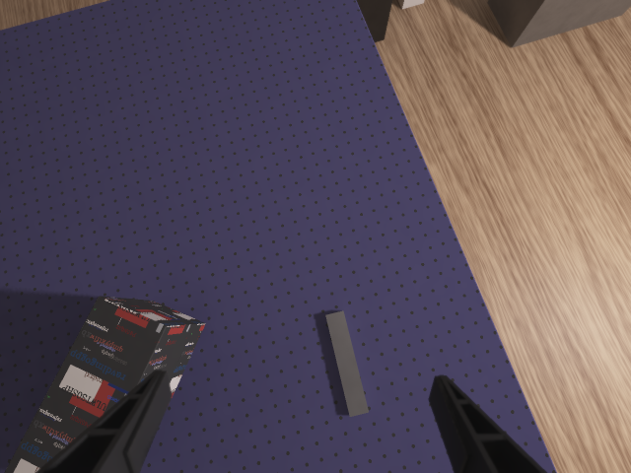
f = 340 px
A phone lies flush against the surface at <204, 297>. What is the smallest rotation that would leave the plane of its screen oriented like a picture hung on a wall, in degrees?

90°

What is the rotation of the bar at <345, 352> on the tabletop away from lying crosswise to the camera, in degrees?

77°

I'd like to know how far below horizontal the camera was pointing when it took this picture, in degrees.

77°

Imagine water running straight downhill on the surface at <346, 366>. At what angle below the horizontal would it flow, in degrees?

0°

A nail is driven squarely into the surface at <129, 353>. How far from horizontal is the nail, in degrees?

90°

